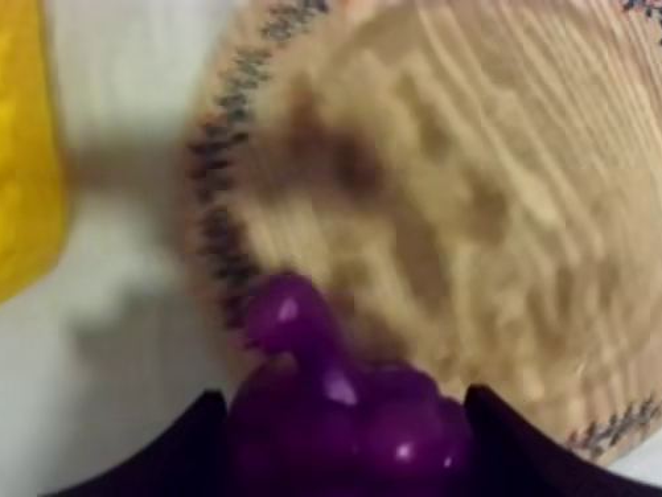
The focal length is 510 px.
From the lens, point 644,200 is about 0.247 meters away.
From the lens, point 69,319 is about 0.287 meters away.
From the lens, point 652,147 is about 0.243 meters away.
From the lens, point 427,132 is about 0.261 meters away.
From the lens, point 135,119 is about 0.271 meters away.
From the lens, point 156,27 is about 0.266 meters away.
